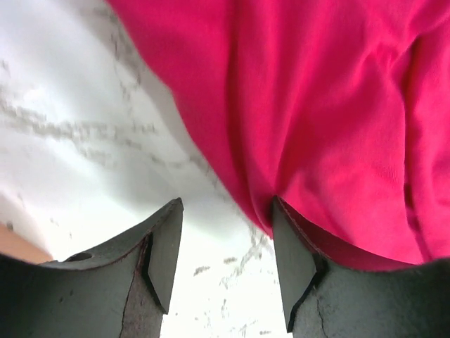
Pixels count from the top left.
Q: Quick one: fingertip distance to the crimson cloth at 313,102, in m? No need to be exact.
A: 0.07
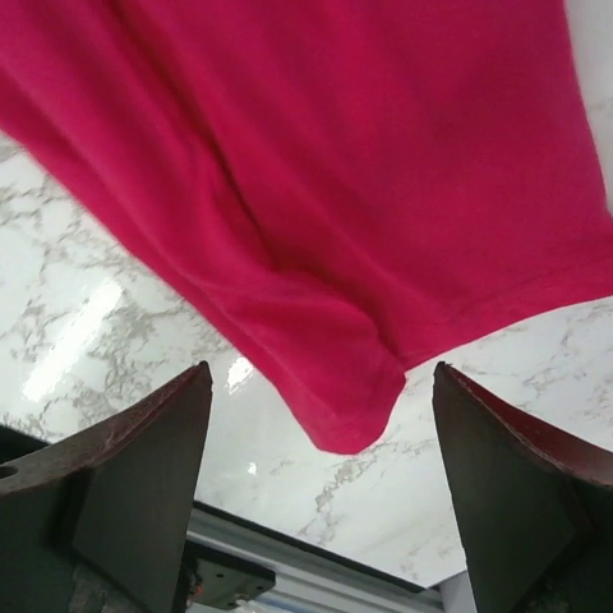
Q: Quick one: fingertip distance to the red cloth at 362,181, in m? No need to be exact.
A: 0.09
